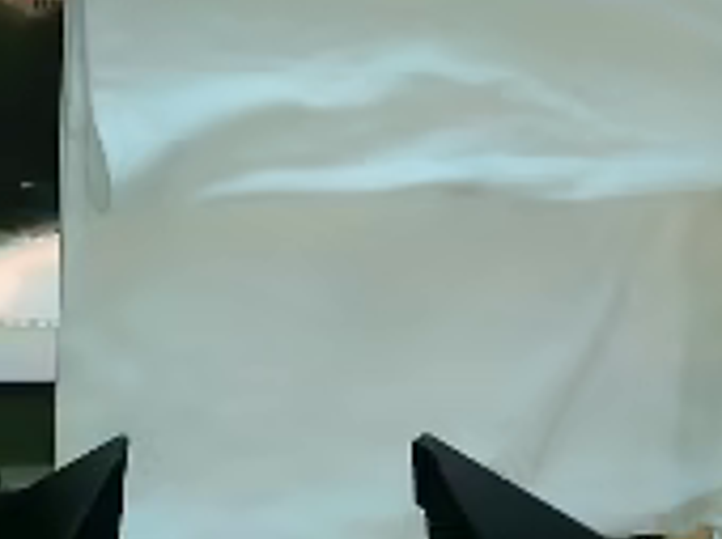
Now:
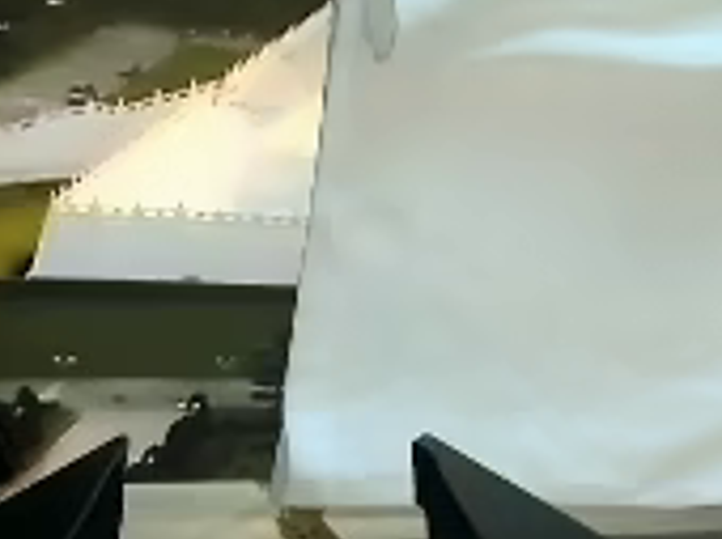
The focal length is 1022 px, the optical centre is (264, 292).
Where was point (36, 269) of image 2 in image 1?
out of view
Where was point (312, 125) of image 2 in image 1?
[51, 267]
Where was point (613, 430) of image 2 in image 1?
[351, 502]
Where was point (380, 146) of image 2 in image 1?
[113, 280]
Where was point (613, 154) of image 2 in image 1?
[316, 268]
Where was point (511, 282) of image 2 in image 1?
[243, 383]
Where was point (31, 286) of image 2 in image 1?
out of view
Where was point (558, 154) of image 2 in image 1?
[269, 273]
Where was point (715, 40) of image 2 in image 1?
[386, 170]
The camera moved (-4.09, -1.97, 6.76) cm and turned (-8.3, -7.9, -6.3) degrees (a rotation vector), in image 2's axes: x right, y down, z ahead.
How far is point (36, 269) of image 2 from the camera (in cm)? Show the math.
Match in image 1: out of view, so can't triangulate
Depth ≈ 34.0 cm
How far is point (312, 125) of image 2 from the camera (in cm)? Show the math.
Match in image 1: (51, 267)
Lens distortion: small
Without the rotation = (51, 267) rotated by (8.3, 7.9, 6.3) degrees = (205, 104)
Parallax in x = 205 - 312 = -107 px
Pixels from centre = 205 - 264 = -59 px
Depth = (focal length · move right - pixels from centre · move ahead) / parallax = (1022 · (-4.09) - (-59) · 6.76) / (-107) = (-4179.98 - (-398.84)) / (-107) = -3781.14 / (-107) = 35.3 cm
